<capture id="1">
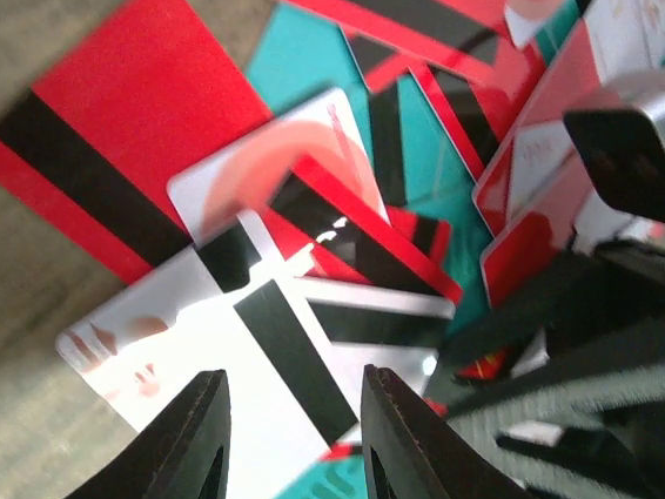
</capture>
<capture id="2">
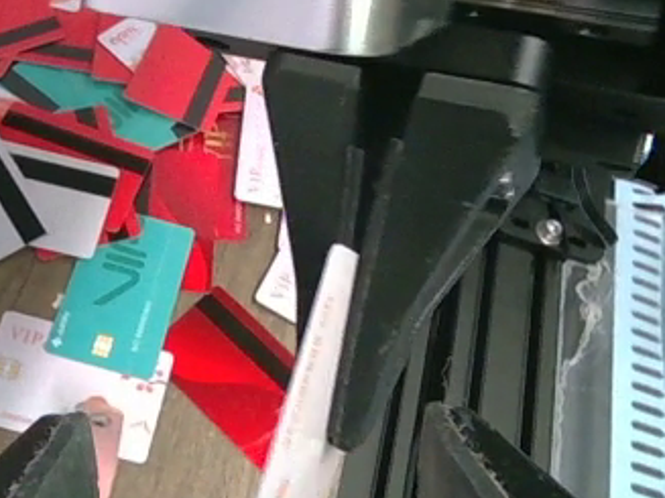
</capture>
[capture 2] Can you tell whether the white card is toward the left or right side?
left
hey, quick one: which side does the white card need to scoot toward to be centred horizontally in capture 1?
right
